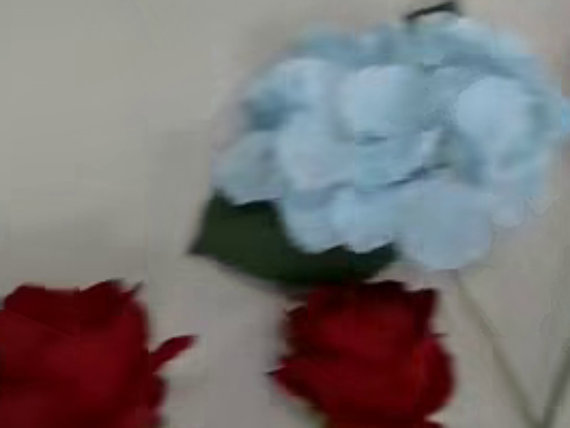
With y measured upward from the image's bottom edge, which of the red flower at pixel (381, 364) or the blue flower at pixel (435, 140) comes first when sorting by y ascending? the red flower
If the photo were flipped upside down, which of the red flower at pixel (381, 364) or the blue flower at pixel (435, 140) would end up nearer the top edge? the red flower
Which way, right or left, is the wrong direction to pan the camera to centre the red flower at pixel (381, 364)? left
